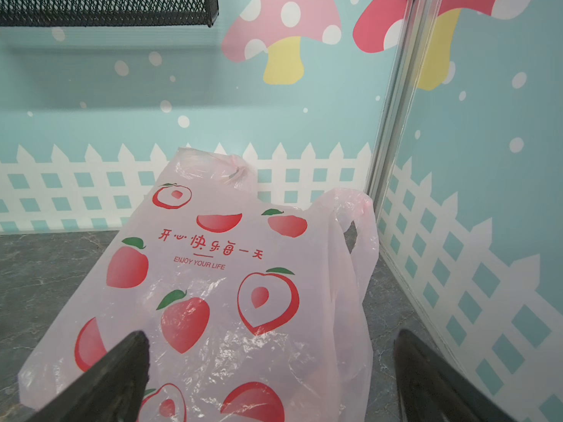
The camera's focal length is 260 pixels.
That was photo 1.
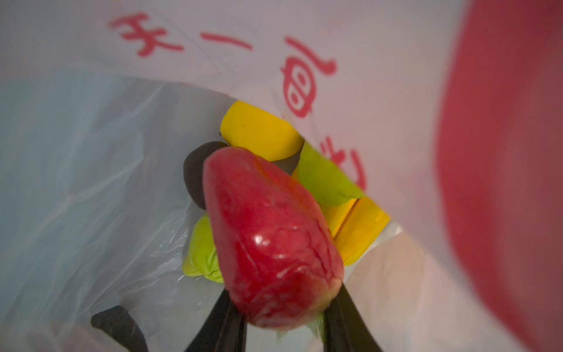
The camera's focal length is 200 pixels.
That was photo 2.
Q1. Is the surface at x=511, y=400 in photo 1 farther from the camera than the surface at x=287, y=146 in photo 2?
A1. yes

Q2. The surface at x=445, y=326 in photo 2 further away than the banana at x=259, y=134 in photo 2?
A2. yes

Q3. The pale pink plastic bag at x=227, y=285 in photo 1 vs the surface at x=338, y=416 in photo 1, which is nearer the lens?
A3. surface at x=338, y=416 in photo 1

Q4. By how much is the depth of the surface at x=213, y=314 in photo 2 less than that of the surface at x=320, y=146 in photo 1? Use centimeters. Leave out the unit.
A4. 47

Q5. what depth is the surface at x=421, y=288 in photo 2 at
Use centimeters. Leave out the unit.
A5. 22

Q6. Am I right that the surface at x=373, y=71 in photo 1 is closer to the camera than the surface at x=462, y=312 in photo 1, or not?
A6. no

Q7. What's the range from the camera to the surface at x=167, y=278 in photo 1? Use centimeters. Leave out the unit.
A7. 30

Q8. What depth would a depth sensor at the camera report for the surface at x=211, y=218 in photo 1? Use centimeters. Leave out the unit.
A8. 35

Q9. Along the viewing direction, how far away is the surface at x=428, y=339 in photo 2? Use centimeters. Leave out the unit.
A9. 22

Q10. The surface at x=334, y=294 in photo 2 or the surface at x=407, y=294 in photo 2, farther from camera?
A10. surface at x=407, y=294 in photo 2

